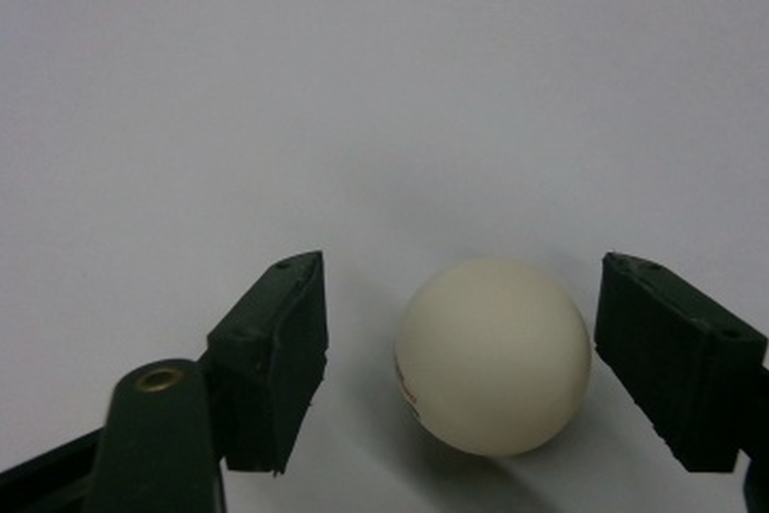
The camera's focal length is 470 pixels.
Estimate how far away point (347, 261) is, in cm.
12.8
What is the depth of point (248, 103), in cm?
15.4
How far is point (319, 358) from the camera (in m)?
0.086
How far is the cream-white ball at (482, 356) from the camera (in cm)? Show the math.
True size: about 3.6 cm
Edge pixels: (396, 356), (590, 356)
Apparent size = 590 - 396 = 194 px
Distance = focal length * true size / apparent size = 470 * 3.6 / 194 = 8.7 cm
